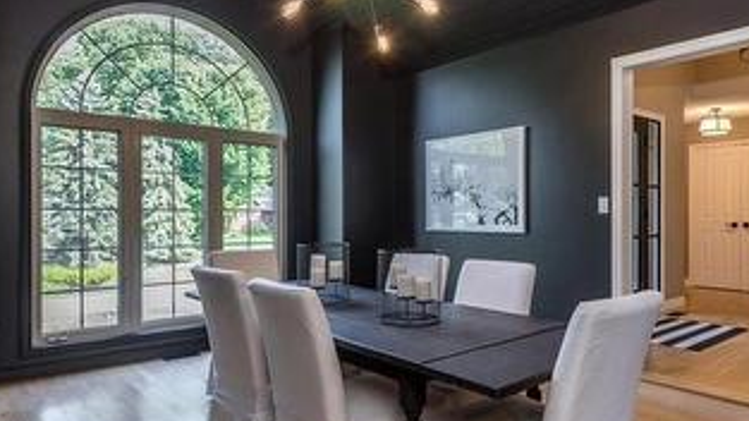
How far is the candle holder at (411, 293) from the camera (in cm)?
230.3
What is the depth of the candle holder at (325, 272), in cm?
299.7
